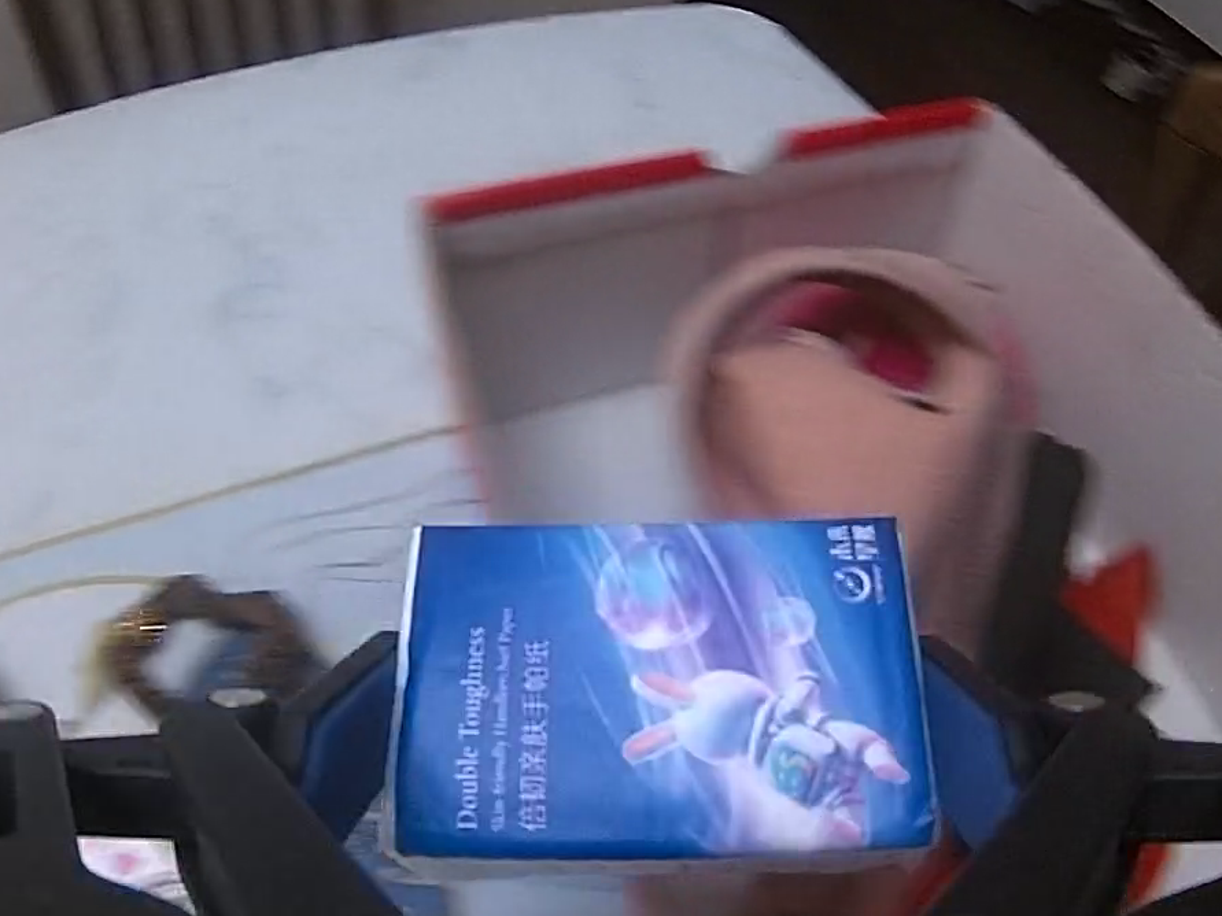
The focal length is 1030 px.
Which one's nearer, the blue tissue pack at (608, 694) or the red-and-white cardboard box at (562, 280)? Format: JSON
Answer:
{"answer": "blue tissue pack"}
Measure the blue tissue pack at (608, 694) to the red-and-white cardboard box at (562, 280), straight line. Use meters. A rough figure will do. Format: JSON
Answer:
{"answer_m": 0.22}
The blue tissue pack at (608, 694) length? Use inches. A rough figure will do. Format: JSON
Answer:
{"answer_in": 3}
